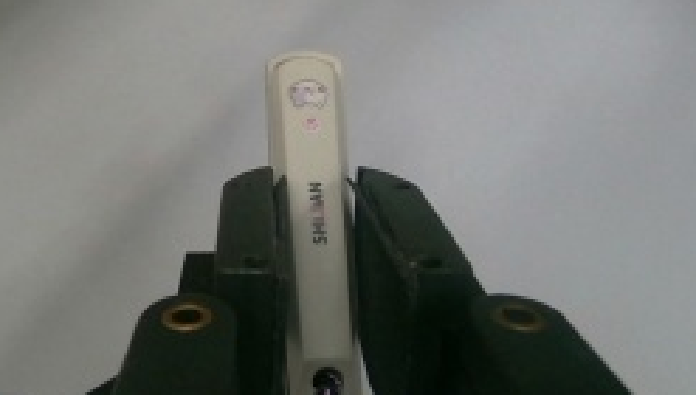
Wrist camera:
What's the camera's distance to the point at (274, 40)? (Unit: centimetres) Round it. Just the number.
20
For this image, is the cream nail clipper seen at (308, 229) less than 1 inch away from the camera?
No
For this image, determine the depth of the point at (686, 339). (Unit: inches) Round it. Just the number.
7
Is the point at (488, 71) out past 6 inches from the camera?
Yes
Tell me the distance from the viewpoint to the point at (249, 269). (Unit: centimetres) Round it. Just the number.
7
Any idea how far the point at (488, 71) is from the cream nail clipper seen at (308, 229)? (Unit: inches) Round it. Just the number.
5
